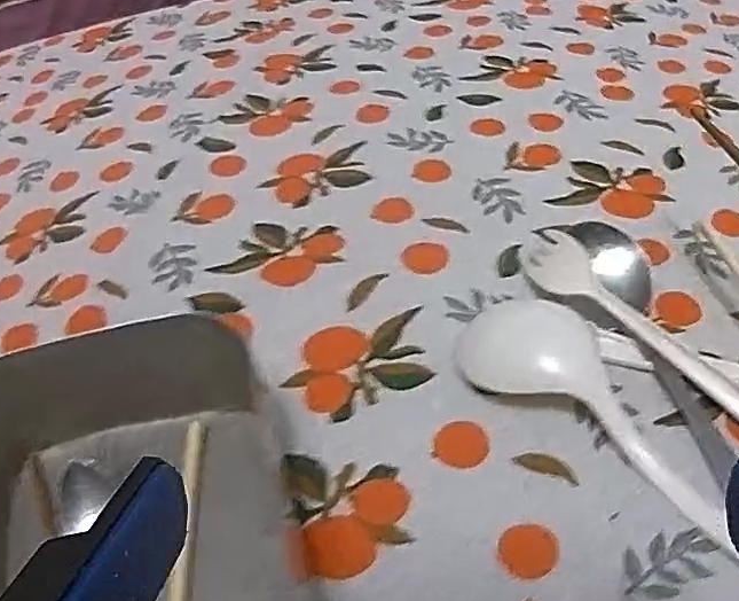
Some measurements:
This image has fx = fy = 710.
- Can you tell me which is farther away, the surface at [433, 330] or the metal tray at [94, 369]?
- The surface at [433, 330]
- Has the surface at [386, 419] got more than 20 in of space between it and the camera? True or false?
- False
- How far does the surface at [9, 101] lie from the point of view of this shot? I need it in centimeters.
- 51.0 cm
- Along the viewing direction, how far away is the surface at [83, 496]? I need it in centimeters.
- 25.2 cm
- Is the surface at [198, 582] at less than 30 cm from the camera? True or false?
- True
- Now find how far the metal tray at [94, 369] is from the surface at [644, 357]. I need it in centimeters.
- 21.4 cm
